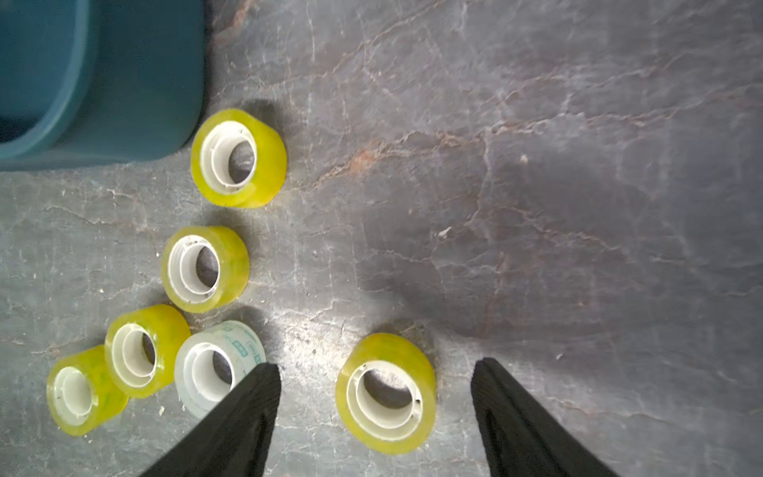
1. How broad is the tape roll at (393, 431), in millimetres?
Maybe 48 mm.
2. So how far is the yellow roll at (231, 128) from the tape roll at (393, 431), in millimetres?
Looks like 166 mm.
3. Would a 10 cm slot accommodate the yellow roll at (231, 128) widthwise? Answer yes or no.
Yes.
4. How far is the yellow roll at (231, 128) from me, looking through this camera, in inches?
I'd estimate 5.7 in.
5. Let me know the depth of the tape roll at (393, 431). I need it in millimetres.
Depth: 126 mm.
